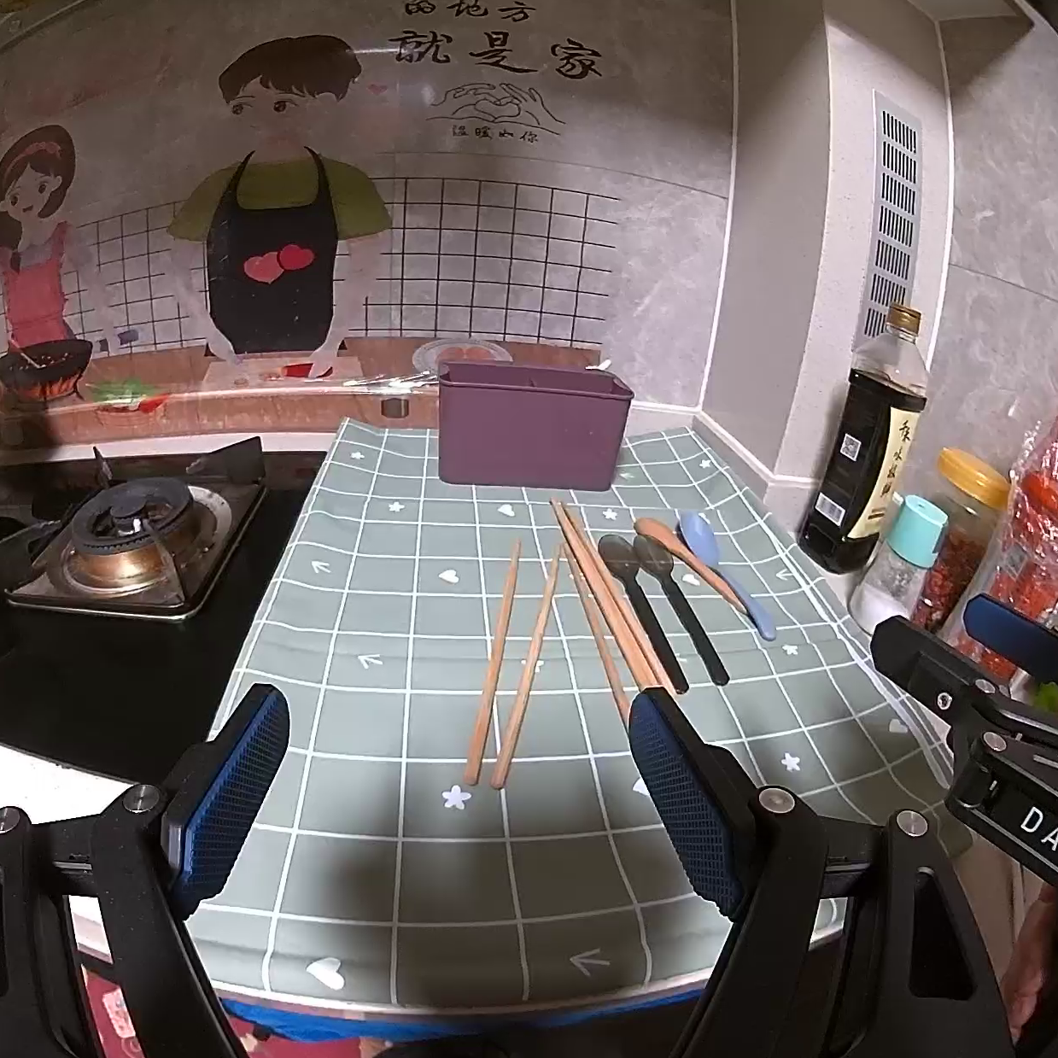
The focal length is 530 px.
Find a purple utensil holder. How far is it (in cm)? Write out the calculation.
Pixel: (514, 423)
Endpoints: (439, 421), (623, 431)
Span in the image = sqrt((623 - 439)^2 + (431 - 421)^2) = 184 px
Physical span: about 18.0 cm
Depth = focal length * physical span / span in the image = 530 * 18.0 / 184 = 51.8 cm
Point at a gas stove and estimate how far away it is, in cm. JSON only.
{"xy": [11, 628], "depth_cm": 29.6}
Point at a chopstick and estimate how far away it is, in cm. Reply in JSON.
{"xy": [538, 635], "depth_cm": 33.9}
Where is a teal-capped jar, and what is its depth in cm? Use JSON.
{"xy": [889, 589], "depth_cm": 32.2}
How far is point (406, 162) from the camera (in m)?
0.46
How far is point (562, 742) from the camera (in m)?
0.27
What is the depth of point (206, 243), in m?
0.50
